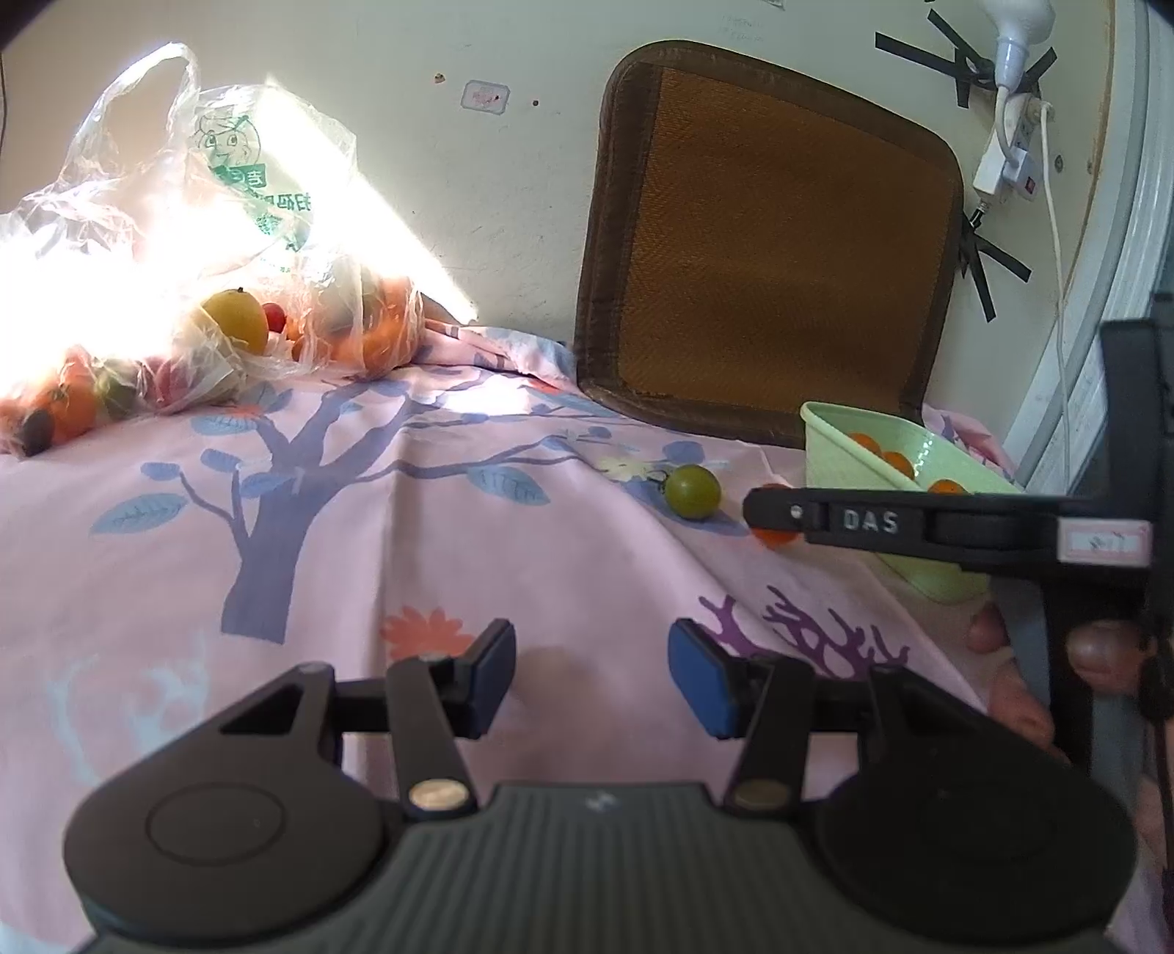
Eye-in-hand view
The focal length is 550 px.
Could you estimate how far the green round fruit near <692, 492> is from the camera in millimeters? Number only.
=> 252
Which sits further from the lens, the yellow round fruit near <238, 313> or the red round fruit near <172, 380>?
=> yellow round fruit
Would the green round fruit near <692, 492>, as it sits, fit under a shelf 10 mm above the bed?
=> No.
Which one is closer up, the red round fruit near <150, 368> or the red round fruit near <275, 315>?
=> red round fruit near <150, 368>
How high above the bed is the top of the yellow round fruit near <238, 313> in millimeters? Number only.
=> 47
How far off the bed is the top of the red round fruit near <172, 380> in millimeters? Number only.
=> 21
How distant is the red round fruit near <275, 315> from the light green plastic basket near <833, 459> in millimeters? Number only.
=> 368
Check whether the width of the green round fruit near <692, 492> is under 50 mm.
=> Yes.
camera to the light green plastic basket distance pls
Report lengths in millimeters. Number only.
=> 300
